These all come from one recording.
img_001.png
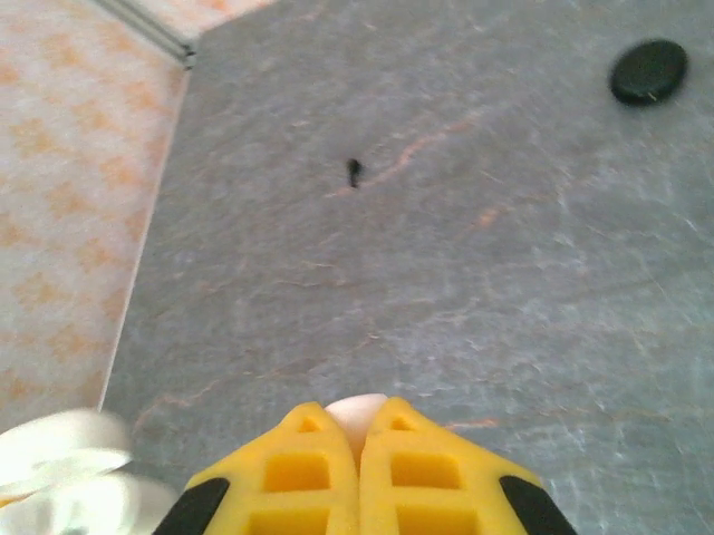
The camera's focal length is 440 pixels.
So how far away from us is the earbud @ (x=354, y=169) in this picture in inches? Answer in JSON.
{"estimate_in": 18.4}
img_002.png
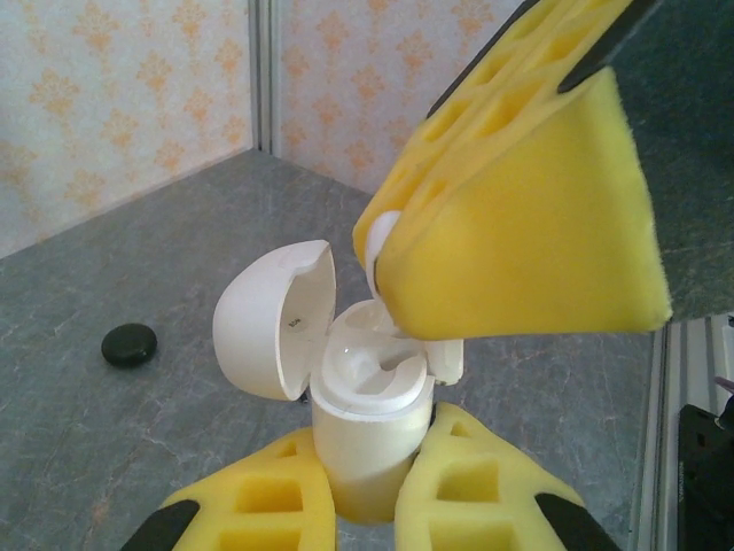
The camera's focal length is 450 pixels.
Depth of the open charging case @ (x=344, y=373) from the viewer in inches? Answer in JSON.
{"estimate_in": 2.9}
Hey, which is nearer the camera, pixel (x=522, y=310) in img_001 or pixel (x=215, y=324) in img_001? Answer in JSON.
{"estimate": "pixel (x=522, y=310) in img_001"}
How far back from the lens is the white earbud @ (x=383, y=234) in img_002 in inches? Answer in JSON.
{"estimate_in": 2.7}
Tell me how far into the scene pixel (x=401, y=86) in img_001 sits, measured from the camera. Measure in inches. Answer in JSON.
{"estimate_in": 18.3}
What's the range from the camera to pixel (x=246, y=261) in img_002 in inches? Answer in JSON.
{"estimate_in": 22.1}
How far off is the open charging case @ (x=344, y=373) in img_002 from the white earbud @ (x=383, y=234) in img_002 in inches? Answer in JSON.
{"estimate_in": 1.0}
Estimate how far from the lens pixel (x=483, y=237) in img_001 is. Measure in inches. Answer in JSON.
{"estimate_in": 14.7}
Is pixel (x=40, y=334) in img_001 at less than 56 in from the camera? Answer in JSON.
{"estimate": true}
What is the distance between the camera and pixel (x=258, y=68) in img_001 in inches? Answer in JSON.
{"estimate_in": 24.5}
